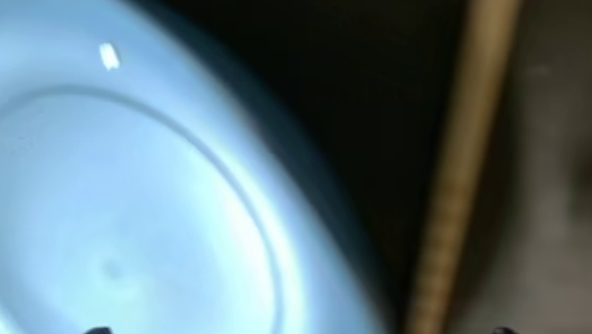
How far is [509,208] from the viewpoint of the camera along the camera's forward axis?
0.397 ft

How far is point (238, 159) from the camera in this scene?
0.452ft

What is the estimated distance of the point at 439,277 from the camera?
132 millimetres

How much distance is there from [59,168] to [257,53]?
7.6 cm

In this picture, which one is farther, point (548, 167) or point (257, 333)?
point (257, 333)

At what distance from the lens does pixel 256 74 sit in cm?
13.0

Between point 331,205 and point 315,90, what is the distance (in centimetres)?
3.0

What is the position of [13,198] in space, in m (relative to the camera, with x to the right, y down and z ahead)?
(-0.093, 0.011, 0.171)

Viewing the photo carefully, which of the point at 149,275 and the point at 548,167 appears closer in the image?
the point at 548,167

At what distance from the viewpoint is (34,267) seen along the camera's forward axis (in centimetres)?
18.0

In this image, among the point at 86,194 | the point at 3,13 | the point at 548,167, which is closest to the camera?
the point at 548,167

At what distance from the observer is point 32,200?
16.9cm

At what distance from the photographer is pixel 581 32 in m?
0.104

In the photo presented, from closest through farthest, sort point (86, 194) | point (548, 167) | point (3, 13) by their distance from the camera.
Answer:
point (548, 167) → point (3, 13) → point (86, 194)

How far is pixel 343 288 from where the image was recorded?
0.141 meters

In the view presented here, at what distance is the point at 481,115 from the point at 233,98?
0.195 feet

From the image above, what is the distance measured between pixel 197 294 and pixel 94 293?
4.0 centimetres

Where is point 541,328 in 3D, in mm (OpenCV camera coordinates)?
(63, 41, 129)

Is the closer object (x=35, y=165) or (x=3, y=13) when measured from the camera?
(x=3, y=13)

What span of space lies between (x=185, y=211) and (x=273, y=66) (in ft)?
0.166

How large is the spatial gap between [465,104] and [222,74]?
59 mm

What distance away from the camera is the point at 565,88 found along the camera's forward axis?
0.356 feet

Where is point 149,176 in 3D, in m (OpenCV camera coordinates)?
(-0.042, 0.003, 0.150)
